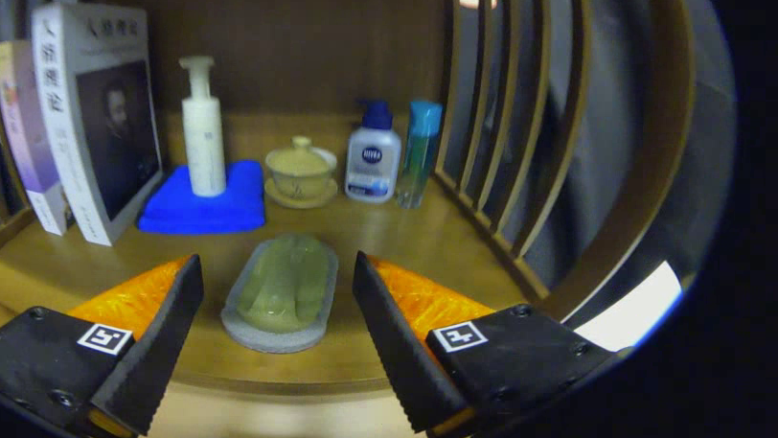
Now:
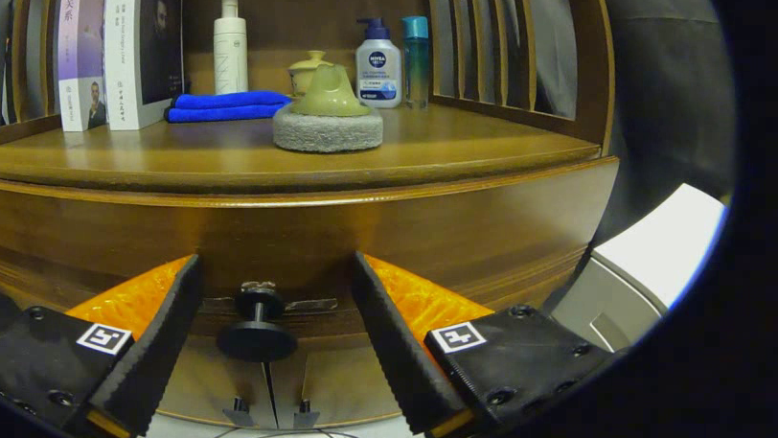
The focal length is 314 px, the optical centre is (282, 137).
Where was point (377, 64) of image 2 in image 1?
[371, 160]
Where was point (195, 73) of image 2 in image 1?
[174, 135]
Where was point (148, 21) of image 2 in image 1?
[98, 131]
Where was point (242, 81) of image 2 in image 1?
[217, 175]
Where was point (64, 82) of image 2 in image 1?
[31, 193]
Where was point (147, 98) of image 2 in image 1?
[113, 211]
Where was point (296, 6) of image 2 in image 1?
[287, 60]
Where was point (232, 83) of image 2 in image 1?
[205, 178]
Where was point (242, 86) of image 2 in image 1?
[217, 181]
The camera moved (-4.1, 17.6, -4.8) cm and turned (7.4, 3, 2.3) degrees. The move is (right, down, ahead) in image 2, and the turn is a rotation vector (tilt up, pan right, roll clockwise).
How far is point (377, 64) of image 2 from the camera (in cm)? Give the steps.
In image 1: (371, 160)
Lens distortion: too large to triangulate
Depth ≈ 38.4 cm
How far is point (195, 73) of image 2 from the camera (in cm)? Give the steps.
In image 1: (174, 135)
Lens distortion: too large to triangulate
Depth ≈ 47.0 cm
